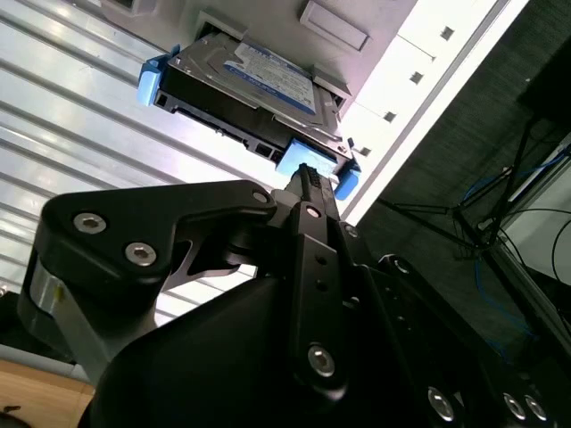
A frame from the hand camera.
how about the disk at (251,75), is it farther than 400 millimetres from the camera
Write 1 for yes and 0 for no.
0
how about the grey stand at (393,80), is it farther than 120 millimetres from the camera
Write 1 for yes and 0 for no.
1
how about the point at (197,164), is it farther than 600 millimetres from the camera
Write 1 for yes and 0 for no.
0
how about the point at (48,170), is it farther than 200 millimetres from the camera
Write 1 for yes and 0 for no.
1
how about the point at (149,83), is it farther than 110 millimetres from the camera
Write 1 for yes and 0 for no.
1
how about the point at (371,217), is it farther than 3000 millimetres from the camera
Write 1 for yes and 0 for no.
0
